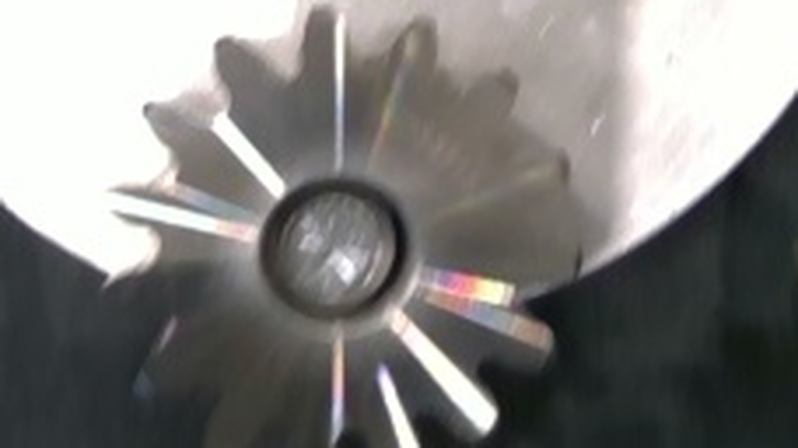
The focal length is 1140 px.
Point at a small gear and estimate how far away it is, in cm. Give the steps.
Location: (365, 211)
Opposite edges: (121, 216), (576, 270)
Size in the image = sqrt((576 - 121)^2 + (270 - 216)^2) = 458 px
Physical size: about 5.4 cm
Depth = focal length * physical size / size in the image = 1140 * 5.4 / 458 = 13.4 cm
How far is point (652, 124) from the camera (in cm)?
14.9
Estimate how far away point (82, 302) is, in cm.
16.2
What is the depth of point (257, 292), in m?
0.123
